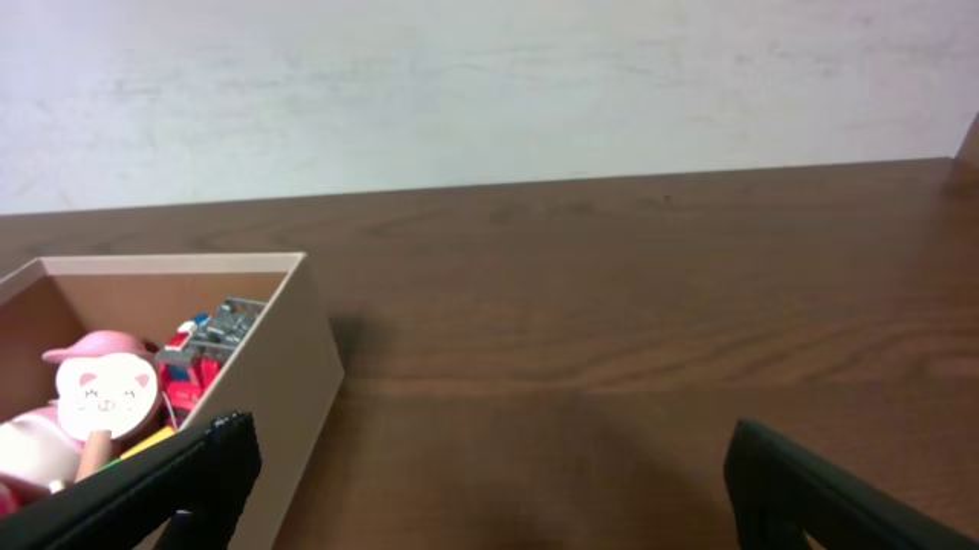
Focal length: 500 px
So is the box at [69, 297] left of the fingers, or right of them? Left.
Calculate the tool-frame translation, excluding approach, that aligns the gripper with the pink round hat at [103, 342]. Left 0.234 m and down 0.092 m.
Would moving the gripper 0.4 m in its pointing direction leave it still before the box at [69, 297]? No.
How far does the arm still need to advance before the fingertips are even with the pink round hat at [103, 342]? Around 0.181 m.
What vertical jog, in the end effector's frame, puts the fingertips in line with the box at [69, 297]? Down 0.077 m.
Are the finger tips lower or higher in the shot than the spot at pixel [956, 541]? Higher.
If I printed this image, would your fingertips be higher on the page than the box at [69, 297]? No.
